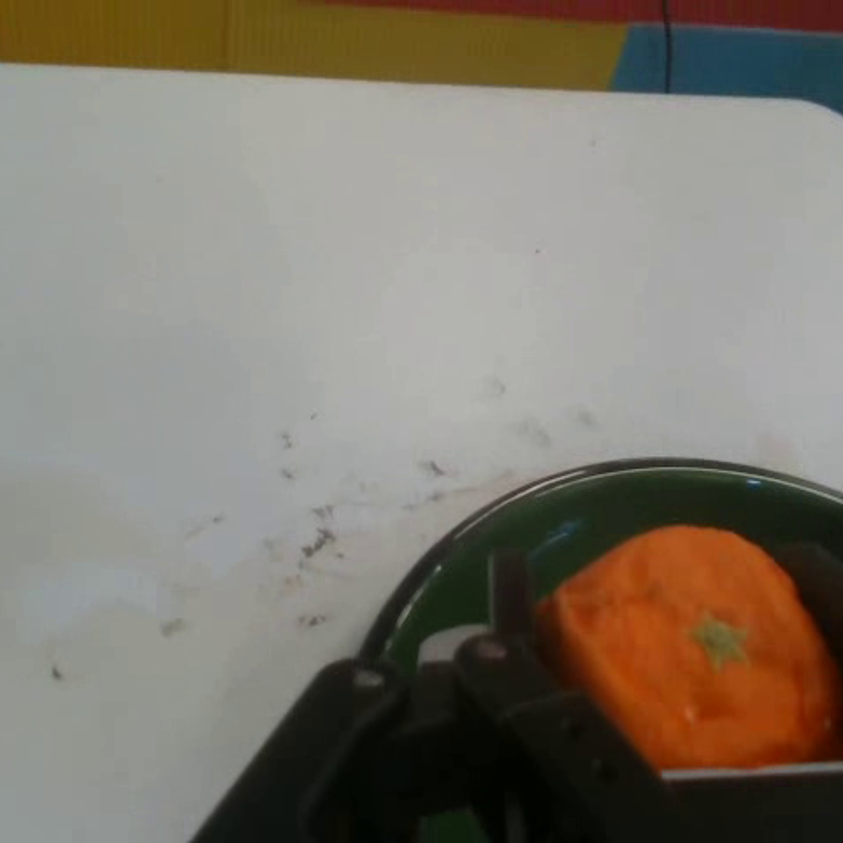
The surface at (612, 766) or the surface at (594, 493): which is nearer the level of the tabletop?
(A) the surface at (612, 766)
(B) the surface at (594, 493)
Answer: B
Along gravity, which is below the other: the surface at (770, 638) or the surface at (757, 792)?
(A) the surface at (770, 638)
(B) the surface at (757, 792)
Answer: A
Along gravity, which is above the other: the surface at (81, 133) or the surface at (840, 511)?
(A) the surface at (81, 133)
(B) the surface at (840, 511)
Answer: B
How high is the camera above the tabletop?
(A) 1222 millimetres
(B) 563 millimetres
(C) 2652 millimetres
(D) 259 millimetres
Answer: D
